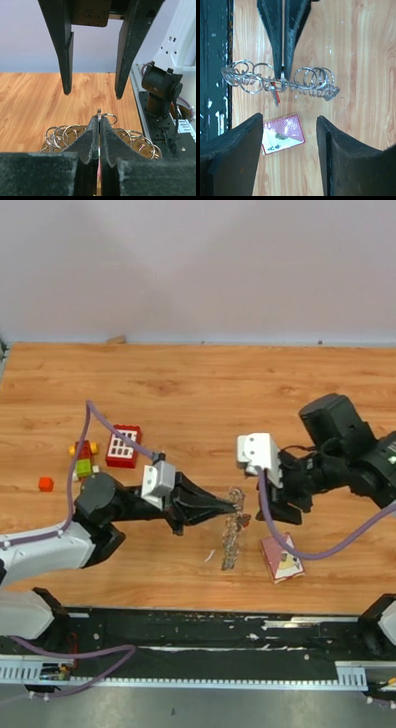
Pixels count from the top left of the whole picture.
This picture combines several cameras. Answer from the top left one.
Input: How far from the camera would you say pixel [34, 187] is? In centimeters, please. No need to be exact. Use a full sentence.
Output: The distance between the lens and pixel [34, 187] is 3 centimeters.
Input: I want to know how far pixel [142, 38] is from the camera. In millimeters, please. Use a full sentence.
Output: In this image, the depth of pixel [142, 38] is roughly 143 millimeters.
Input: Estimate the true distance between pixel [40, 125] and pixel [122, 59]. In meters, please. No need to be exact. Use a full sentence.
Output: In the real scene, pixel [40, 125] and pixel [122, 59] are separated by 0.38 meters, point to point.
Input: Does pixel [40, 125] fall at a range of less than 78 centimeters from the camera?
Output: Yes
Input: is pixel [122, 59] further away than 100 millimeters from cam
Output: Yes
